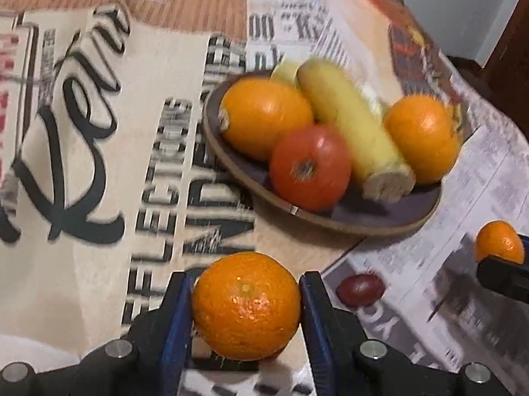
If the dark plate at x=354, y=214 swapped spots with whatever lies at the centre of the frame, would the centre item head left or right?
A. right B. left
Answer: A
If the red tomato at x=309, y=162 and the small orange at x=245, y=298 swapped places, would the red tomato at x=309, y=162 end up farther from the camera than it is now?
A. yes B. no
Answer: B
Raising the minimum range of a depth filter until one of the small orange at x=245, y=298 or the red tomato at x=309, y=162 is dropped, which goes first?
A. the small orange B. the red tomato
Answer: A
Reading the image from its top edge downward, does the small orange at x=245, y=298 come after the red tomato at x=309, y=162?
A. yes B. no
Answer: A
